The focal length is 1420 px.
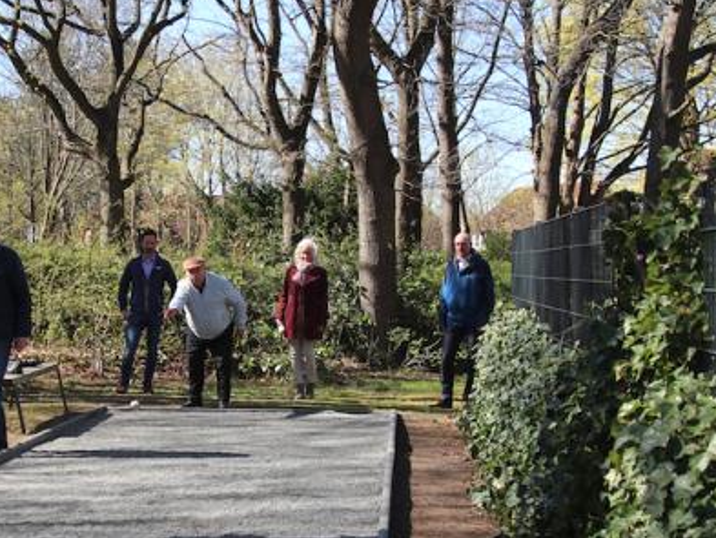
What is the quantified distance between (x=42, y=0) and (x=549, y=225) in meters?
20.4

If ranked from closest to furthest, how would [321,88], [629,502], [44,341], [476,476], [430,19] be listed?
[629,502] < [476,476] < [44,341] < [430,19] < [321,88]

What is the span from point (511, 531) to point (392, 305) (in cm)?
1483

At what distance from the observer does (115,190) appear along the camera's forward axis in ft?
98.8

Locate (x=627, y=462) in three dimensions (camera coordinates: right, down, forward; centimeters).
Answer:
(101, 73, 541)

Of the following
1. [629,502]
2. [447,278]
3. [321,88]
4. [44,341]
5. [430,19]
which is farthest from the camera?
[321,88]

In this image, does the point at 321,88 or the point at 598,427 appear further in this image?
the point at 321,88

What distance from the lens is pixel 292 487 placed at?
1068cm

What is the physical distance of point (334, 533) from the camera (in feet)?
29.1

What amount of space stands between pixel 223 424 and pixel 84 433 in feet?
5.34

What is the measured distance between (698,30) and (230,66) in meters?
13.7

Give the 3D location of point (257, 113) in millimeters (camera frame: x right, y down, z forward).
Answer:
(-2999, -4579, 42315)

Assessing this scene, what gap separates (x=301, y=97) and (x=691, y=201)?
84.0 ft

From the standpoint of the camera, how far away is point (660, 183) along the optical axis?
6.72 metres

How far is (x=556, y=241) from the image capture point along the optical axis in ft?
35.3

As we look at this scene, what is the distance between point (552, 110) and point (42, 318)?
1125 centimetres

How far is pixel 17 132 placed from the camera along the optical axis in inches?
2406

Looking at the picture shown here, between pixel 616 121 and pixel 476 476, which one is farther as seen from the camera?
pixel 616 121

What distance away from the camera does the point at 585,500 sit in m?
7.71

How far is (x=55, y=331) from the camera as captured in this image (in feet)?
76.1

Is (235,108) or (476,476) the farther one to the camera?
(235,108)

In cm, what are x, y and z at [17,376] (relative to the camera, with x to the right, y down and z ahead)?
(-342, 108, 1397)

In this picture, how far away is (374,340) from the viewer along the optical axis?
22808 mm
